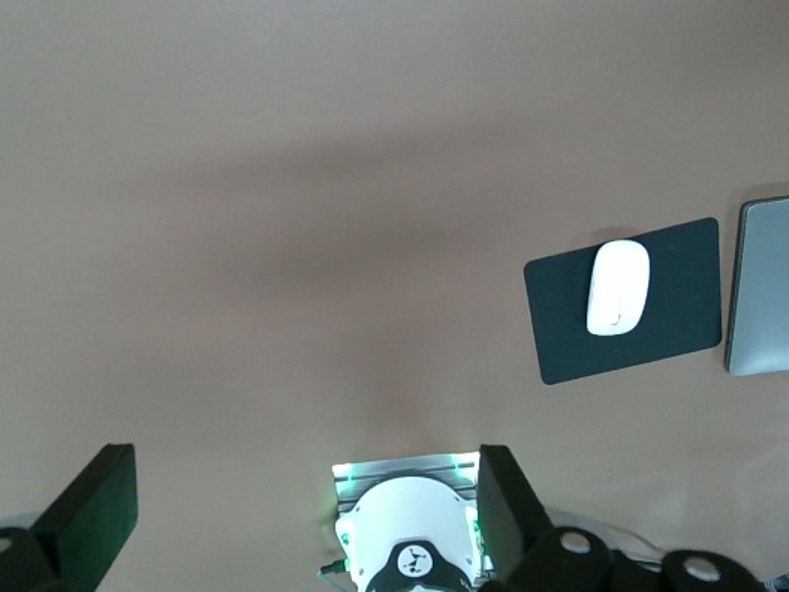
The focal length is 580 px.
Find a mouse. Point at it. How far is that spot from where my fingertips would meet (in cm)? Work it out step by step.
Where the fingertips would meet: pixel (308, 458), depth ≈ 16.4 cm
Mouse: pixel (620, 269), depth ≈ 59.6 cm
Forward = object depth - fingertip depth = 59.6 - 16.4 = 43.2 cm
Right of the fingertips ≈ 29.5 cm
Down from the fingertips ≈ -3.1 cm
Distance = √(forward² + right² + down²) = √(43.2² + 29.5² + (-3.1)²) = 52.4 cm
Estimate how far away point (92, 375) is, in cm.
65.6
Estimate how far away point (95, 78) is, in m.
0.538
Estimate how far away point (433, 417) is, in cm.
68.2
